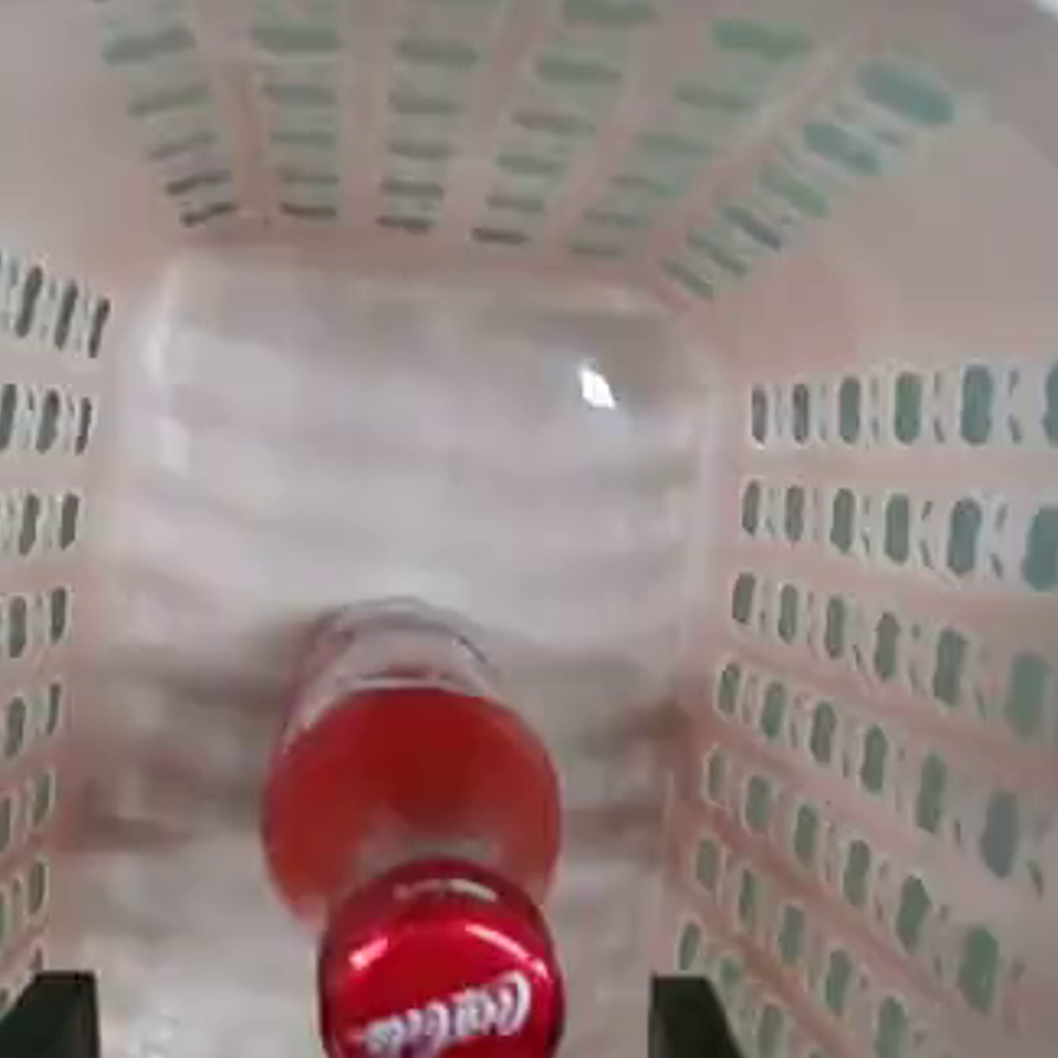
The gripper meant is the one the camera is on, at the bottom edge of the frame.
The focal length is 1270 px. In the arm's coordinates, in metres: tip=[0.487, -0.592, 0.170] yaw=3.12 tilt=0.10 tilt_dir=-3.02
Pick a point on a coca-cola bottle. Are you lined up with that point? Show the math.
Coca-cola bottle: pixel (431, 991)
Going straight down, the gripper lands at: (378, 1020)
Offset right in the picture ≈ 0.006 m
Offset up in the picture ≈ 0.010 m
Picture right, in the arm's axes = (cos(yaw), sin(yaw)) = (cos(3.12), sin(3.12)) = (-1.000, 0.022)
Picture up, in the arm's axes = (-sin(yaw), cos(yaw)) = (-0.022, -1.000)
Move = offset right × picture right + offset up × picture up = 0.006 × (-1.000, 0.022) + 0.010 × (-0.022, -1.000) = (-0.006, -0.010) m
Target = tip + move = (0.487, -0.592) + (-0.006, -0.010) = (0.481, -0.602) m
Distance to move = √((-0.006)² + (-0.010)²) = 0.012 m
Lined up (within 0.02 m)? 0.012 < 0.02, so yes
